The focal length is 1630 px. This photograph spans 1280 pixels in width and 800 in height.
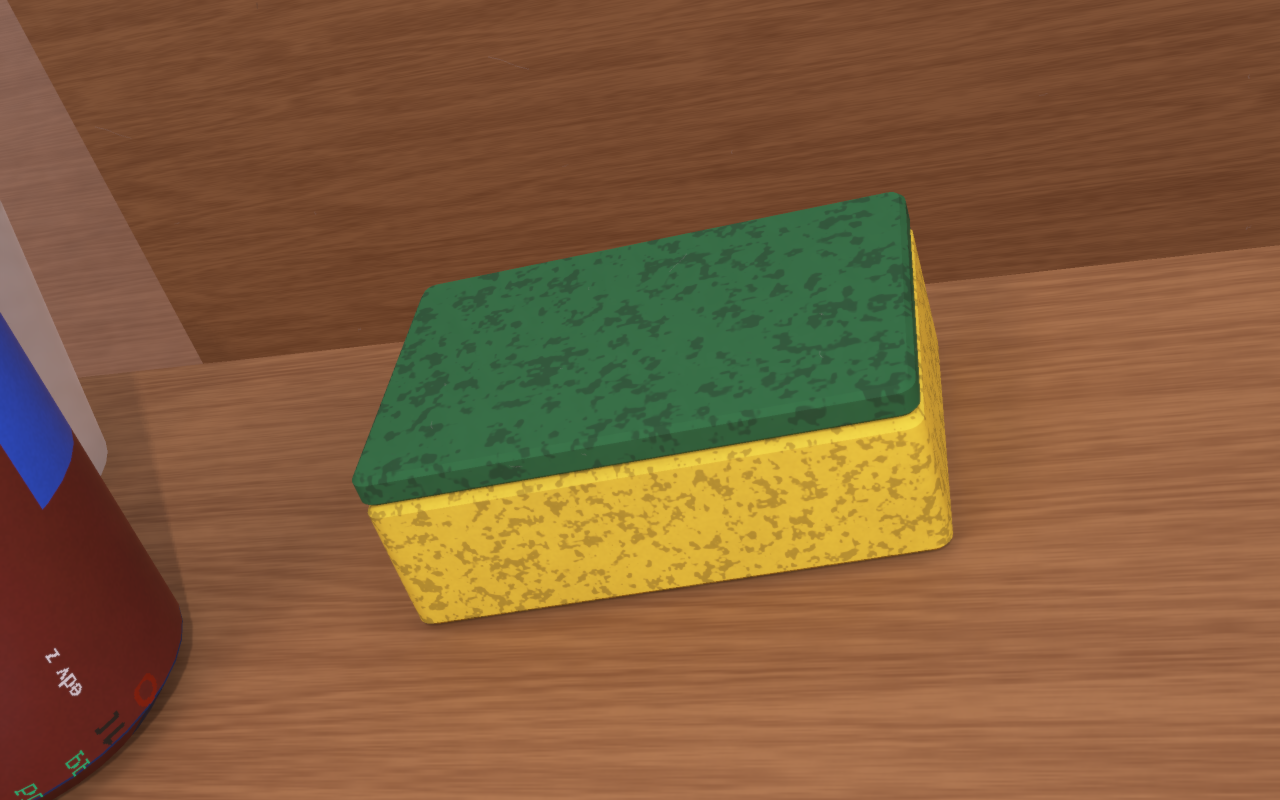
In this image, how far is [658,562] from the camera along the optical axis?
271 mm

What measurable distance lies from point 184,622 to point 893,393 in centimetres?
14.7

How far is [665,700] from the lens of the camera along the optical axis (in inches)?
10.09

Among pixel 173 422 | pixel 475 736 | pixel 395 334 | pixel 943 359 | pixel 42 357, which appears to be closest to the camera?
pixel 475 736

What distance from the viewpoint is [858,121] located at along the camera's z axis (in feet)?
1.97

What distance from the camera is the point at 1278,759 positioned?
0.21 meters

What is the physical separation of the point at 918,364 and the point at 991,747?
0.06 m

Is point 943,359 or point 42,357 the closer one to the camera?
point 943,359

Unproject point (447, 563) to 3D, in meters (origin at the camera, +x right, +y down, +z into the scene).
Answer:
(-0.033, 0.028, 0.276)

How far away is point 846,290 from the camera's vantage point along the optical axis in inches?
10.67

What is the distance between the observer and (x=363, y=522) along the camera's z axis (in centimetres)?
32.0

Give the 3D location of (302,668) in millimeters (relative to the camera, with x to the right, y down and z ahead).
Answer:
(-60, 47, 289)

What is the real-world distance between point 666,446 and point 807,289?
0.04 m

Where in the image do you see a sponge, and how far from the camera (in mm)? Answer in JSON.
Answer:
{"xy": [665, 417], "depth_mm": 257}

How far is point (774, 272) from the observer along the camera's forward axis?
0.28 m

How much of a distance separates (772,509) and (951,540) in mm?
31

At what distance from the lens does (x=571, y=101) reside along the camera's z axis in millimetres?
623

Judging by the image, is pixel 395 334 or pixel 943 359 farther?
pixel 395 334
